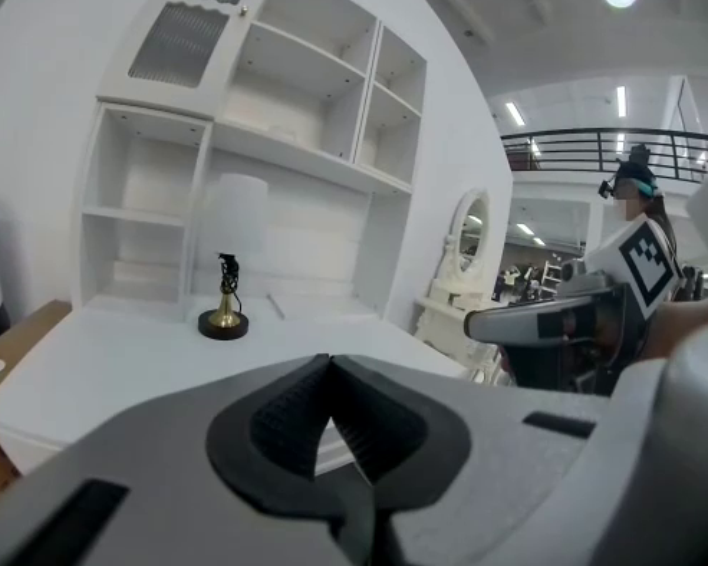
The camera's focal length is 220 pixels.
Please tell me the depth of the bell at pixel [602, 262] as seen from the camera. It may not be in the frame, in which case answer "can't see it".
can't see it
